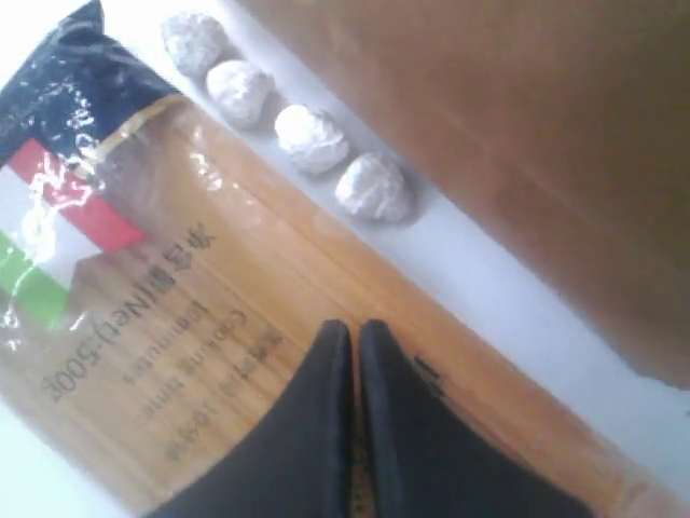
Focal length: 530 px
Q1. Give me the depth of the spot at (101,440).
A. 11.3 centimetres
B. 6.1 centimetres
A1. A. 11.3 centimetres

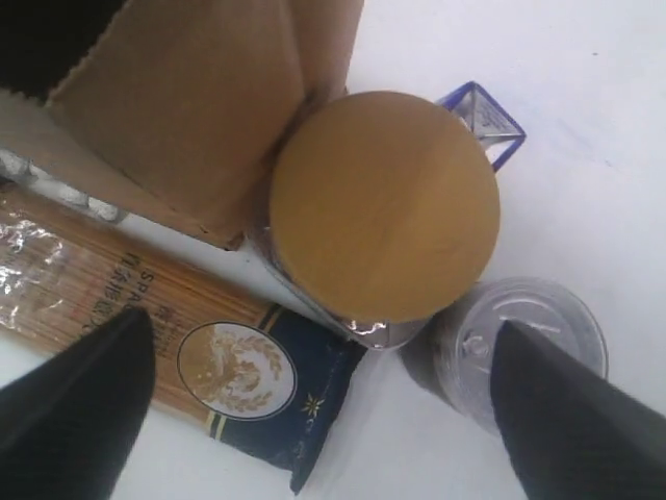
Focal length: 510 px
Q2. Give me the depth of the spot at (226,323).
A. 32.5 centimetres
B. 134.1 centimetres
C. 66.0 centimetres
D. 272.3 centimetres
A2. A. 32.5 centimetres

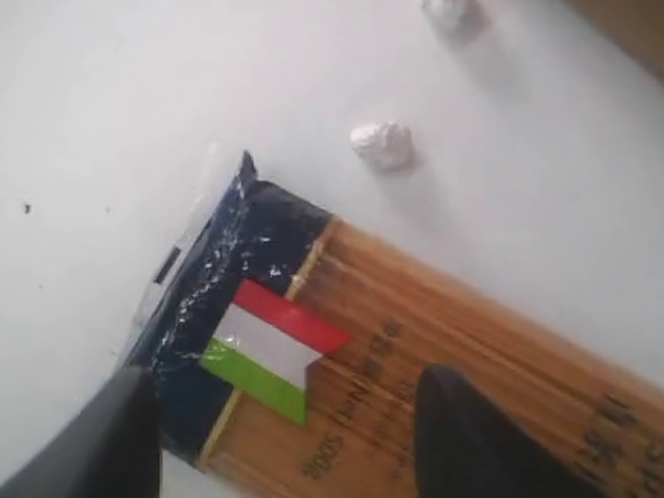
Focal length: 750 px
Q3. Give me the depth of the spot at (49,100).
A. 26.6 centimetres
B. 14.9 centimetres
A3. A. 26.6 centimetres

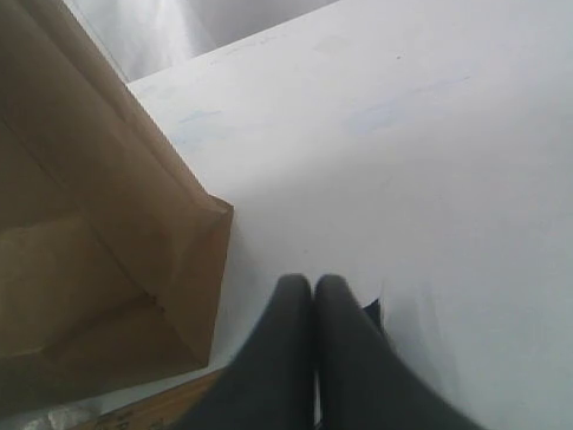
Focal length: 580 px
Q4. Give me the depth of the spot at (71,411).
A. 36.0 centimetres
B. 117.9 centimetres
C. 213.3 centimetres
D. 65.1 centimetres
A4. A. 36.0 centimetres

